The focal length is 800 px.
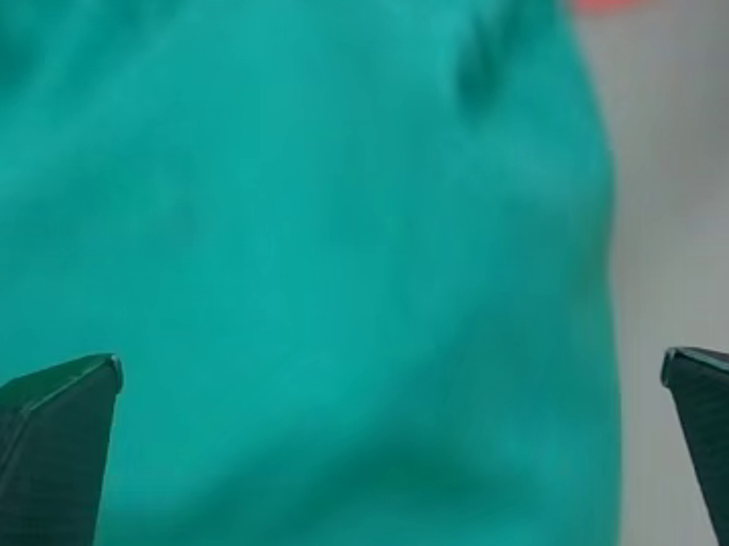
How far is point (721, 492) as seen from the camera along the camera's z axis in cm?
9.4

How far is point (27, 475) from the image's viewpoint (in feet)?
0.227

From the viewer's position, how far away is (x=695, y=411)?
10.0 centimetres

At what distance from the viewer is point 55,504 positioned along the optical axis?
7.7 cm

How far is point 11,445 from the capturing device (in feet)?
0.217
